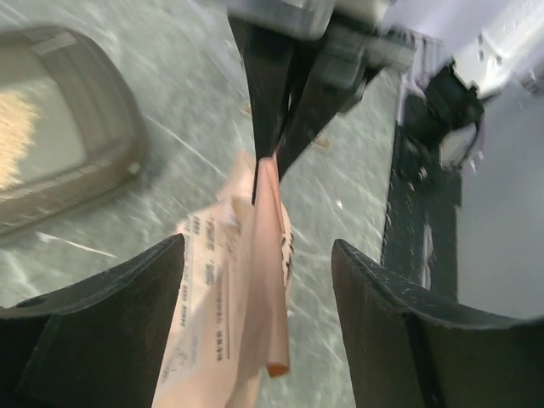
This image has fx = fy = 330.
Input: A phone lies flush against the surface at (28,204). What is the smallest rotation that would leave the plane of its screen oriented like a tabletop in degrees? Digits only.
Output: 62
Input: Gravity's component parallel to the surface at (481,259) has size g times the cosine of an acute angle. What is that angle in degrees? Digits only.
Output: 90
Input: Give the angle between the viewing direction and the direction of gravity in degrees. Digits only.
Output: 28
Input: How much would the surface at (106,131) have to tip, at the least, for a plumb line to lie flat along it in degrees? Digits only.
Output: 83
